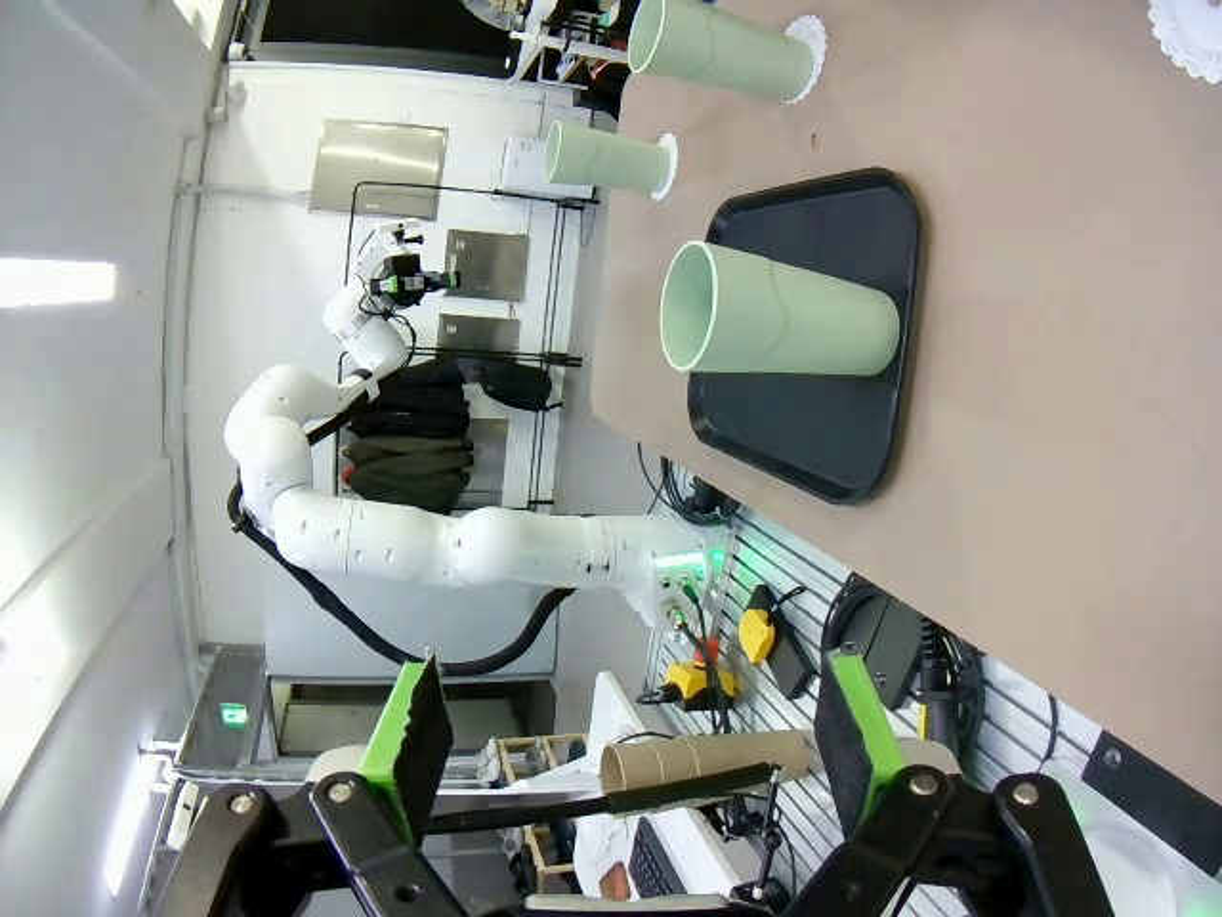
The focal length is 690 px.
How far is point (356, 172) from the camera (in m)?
3.877
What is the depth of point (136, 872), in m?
2.663
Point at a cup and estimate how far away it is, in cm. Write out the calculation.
Position in the image: (783, 316)
Edges: (778, 373), (780, 264)
Apparent span = √((780 − 778)² + (373 − 264)²) = 109 px
True span ≈ 7.4 cm
Distance from the camera = focal length × true span / apparent span = 690 × 7.4 / 109 = 46.8 cm
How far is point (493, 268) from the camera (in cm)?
421.4
